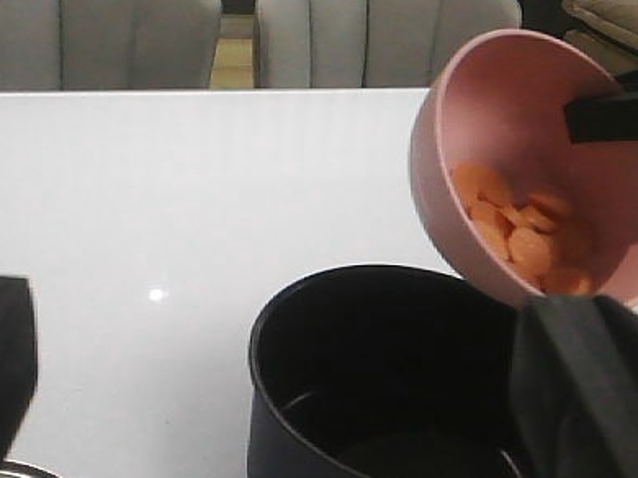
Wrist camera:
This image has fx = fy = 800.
> Distance of the spot at (471, 17) from the lens? Round it. Tell me briefly.
Close to 55 inches.
> I want to know how far the spot at (239, 249) is from the camera. Round it. Answer in a sentence.
The spot at (239, 249) sits about 25 inches away.
> What's the depth to the spot at (406, 342)? Round it. Answer in a sentence.
I'd say 20 inches.
> I'm wondering how far the spot at (471, 17) is from the spot at (406, 342). Round it. Tell me briefly.
Estimated: 40 inches.
